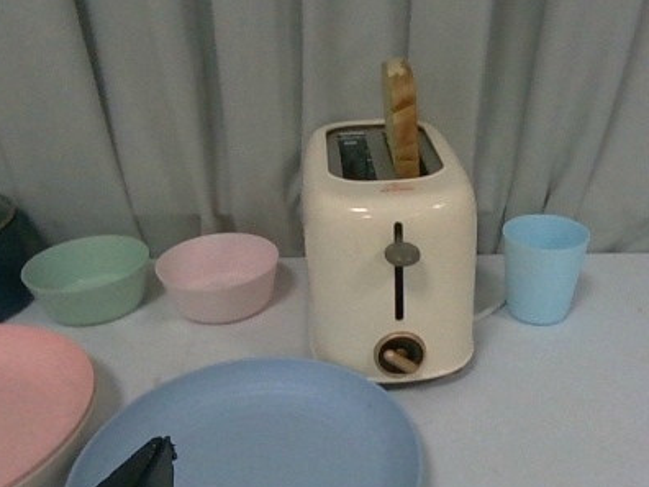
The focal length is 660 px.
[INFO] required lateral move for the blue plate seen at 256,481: left
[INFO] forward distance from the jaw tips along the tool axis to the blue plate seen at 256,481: 24cm
